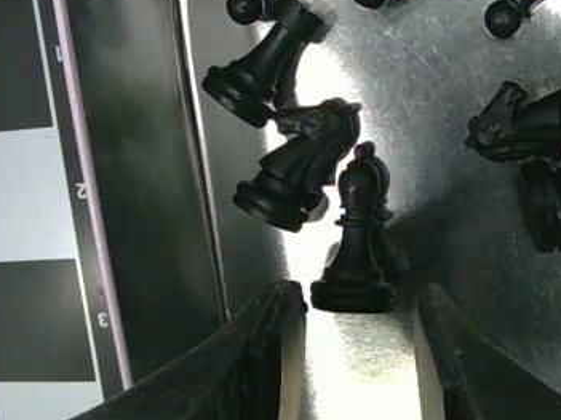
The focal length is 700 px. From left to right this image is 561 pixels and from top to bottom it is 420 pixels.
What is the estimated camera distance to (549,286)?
0.499ft

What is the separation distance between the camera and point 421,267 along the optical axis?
16.1 centimetres

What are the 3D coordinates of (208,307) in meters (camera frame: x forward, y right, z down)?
(0.175, -0.017, 0.024)

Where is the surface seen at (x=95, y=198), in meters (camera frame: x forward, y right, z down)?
(0.131, -0.033, -0.002)

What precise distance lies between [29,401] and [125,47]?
0.097m

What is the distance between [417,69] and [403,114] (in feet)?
0.035

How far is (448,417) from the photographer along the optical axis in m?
0.077

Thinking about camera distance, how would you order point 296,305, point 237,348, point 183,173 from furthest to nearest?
point 183,173, point 296,305, point 237,348

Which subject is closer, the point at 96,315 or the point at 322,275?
the point at 322,275

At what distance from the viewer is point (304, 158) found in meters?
0.155

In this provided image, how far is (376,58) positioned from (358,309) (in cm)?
5.6

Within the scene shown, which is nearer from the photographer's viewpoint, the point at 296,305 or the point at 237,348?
the point at 237,348

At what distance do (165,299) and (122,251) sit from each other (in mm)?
21

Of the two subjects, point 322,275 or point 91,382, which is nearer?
point 322,275

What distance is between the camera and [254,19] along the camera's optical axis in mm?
155

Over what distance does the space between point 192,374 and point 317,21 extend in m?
0.087

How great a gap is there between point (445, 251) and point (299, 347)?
0.041 m

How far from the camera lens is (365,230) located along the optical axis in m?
0.154

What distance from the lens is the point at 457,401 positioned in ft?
0.266

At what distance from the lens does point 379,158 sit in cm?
16.0

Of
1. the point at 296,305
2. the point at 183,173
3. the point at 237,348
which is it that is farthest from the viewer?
the point at 183,173

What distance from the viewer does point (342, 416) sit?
0.572 feet

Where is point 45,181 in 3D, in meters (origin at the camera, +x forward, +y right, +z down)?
(0.173, -0.055, -0.007)
